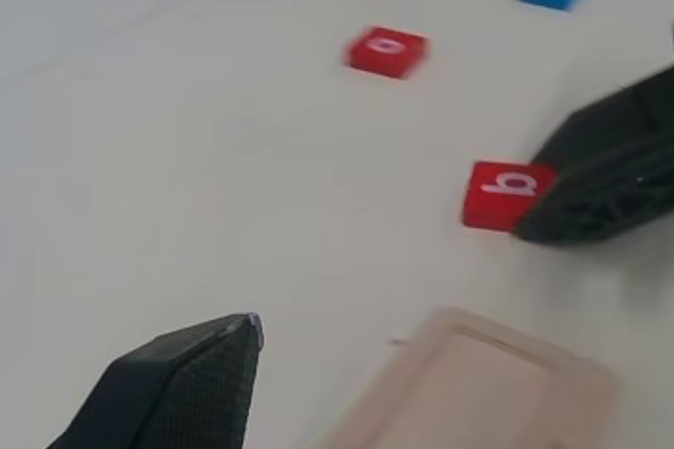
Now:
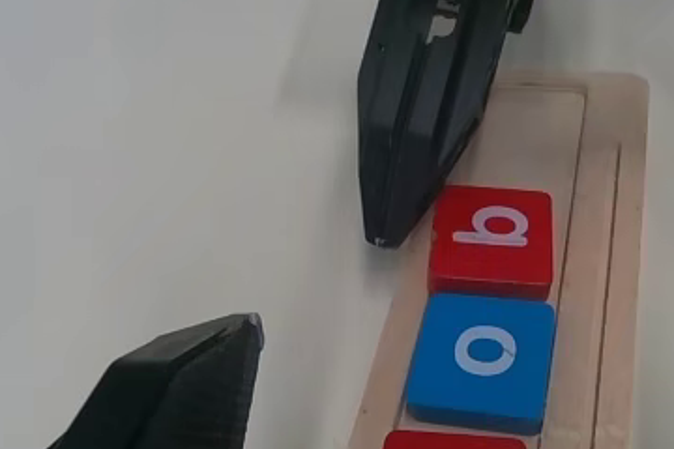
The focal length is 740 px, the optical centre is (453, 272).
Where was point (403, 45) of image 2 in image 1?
moved
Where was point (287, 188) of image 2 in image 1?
hidden
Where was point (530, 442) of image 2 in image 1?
out of view
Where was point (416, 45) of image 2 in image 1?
moved
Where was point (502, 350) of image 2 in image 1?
out of view
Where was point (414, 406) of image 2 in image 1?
out of view
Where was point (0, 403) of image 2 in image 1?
out of view
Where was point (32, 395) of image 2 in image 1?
out of view
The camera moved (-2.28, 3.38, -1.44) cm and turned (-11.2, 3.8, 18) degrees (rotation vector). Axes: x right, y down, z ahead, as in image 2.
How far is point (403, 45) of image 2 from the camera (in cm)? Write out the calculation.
In image 1: it moved, so can't triangulate
Estimated depth ≈ 17.6 cm
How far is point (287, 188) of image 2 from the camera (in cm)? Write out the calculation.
In image 1: hidden, so can't triangulate
Estimated depth ≈ 21.3 cm
